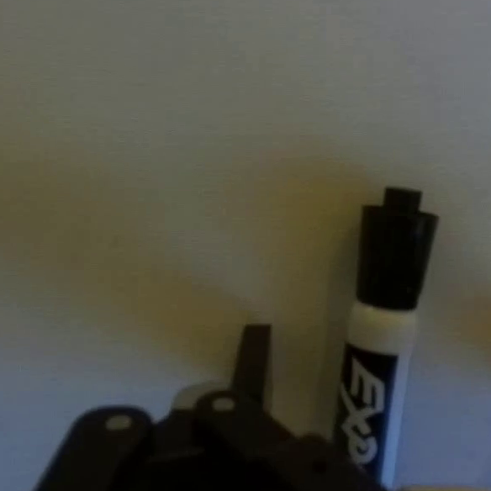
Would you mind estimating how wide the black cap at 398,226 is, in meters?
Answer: About 0.016 m.
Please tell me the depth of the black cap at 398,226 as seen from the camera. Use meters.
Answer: About 0.142 m.
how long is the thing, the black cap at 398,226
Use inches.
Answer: About 1.1 in.
